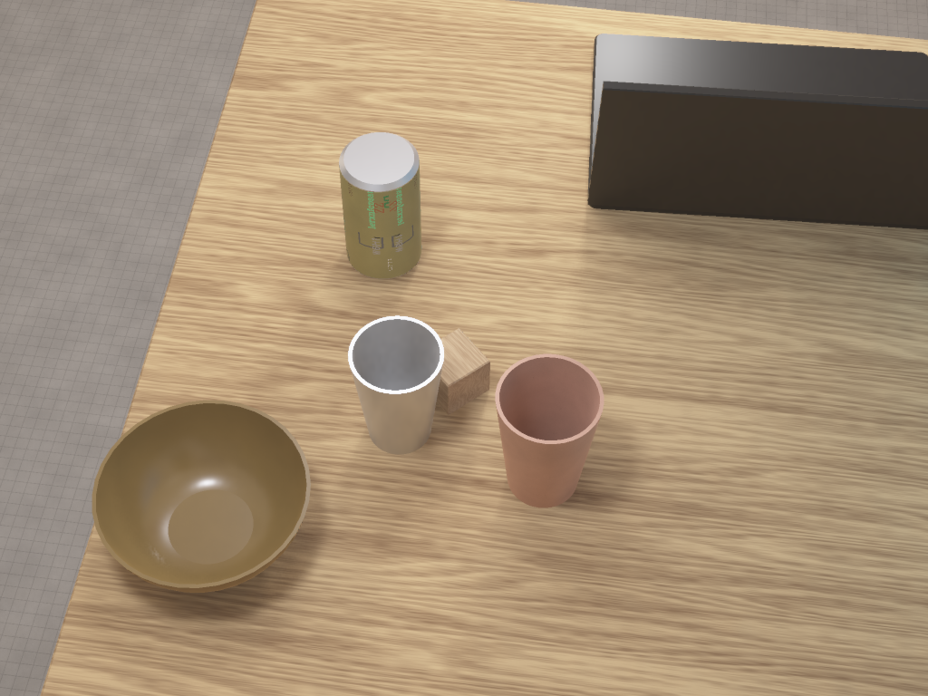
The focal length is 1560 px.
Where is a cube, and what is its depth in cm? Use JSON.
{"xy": [461, 372], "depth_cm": 124.5}
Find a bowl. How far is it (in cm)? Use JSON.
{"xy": [201, 496], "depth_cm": 122.1}
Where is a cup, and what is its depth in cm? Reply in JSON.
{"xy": [397, 367], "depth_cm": 124.2}
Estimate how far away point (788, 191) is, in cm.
134.4
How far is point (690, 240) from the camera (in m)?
1.383
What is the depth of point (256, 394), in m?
1.283
